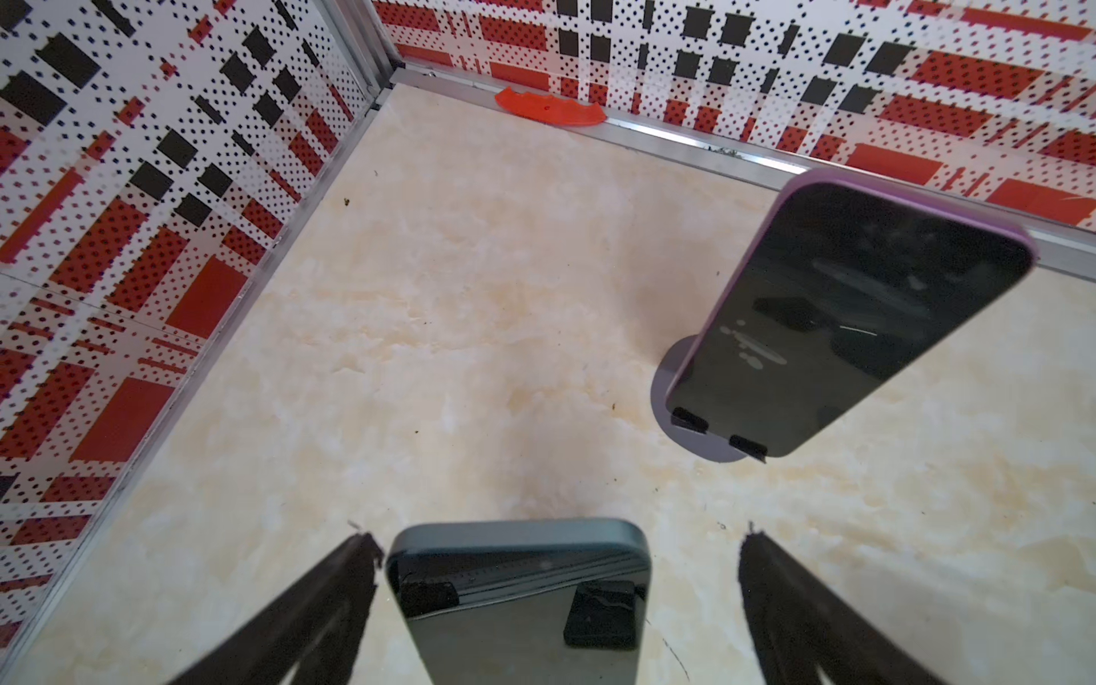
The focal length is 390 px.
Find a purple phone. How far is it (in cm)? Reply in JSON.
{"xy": [848, 320], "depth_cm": 14.3}
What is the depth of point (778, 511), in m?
0.255
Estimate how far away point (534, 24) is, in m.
0.355
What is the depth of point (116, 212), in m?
0.284
